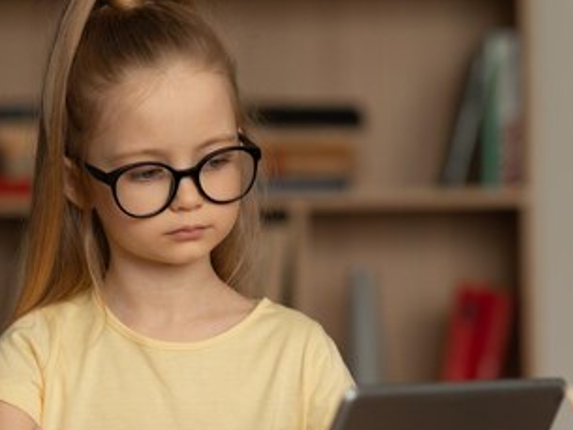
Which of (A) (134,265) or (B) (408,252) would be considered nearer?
(A) (134,265)

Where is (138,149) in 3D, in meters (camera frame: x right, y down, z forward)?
(-0.13, -0.06, 1.67)

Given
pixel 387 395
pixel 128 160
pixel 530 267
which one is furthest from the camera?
pixel 530 267

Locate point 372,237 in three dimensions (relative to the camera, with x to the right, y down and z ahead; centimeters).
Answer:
(18, 5, 401)

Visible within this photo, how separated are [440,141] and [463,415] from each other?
9.06 feet

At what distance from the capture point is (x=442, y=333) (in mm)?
3995

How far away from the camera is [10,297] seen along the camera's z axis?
12.9 ft

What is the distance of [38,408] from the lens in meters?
1.72

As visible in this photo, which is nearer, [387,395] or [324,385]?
[387,395]

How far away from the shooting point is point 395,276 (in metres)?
4.00

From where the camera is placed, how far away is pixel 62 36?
1.79 meters

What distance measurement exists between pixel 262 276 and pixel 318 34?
2.08 feet

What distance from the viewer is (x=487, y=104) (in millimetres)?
3778

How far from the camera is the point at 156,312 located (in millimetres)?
1790

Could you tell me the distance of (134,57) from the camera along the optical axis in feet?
5.67

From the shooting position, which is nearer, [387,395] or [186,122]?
[387,395]

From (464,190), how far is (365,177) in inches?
13.0

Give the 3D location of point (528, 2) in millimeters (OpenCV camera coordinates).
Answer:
(475, -416, 3737)

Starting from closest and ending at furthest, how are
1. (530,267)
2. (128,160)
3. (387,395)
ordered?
(387,395) → (128,160) → (530,267)

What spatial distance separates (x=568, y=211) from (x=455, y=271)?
278 millimetres

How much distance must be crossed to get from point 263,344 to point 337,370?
0.08 meters

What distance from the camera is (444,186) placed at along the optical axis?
12.6 feet

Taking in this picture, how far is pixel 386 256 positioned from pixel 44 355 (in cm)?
229
